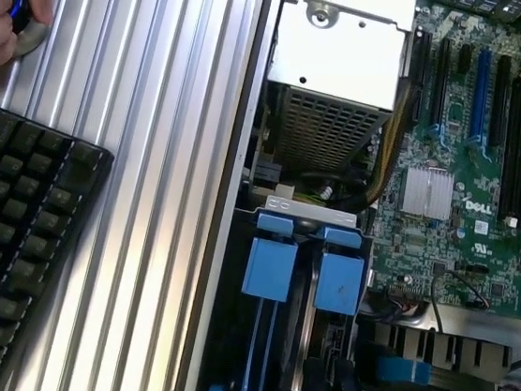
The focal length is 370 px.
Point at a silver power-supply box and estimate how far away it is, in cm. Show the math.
Location: (335, 69)
Edge pixels: (278, 84), (396, 84)
Size in pixels = 396 - 278 = 118 px
Real size ≈ 5.7 cm
Distance = focal length × real size / size in pixels = 370 × 5.7 / 118 = 17.9 cm
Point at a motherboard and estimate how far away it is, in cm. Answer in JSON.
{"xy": [490, 199], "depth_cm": 33.6}
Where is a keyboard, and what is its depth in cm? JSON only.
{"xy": [52, 172], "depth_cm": 27.9}
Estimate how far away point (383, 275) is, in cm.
31.5
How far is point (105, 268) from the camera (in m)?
0.309
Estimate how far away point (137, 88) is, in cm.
32.8
